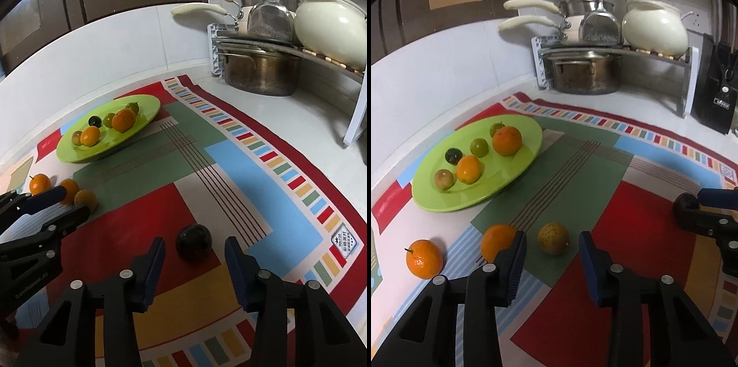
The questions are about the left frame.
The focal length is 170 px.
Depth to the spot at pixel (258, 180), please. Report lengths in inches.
About 6.7 in
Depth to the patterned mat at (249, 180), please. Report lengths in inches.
About 6.8 in
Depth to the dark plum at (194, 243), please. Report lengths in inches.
About 4.6 in
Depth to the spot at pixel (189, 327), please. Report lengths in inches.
About 3.7 in
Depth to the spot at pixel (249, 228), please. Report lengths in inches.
About 5.5 in
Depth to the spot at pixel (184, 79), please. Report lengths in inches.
About 15.2 in
